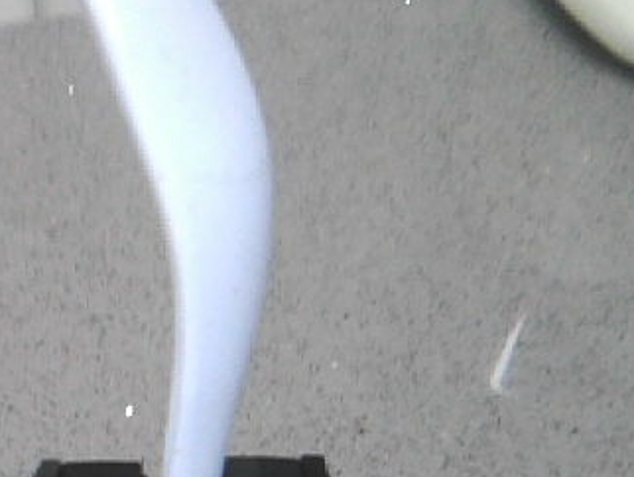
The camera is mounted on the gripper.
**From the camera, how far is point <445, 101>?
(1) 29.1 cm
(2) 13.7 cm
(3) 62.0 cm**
3

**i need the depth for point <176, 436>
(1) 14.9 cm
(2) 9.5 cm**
2

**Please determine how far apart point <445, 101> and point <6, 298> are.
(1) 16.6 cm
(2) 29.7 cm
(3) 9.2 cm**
2

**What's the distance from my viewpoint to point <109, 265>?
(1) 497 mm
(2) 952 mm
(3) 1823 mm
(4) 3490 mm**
1

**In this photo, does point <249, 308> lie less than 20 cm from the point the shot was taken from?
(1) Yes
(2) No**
1

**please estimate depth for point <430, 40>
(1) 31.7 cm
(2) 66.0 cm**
2

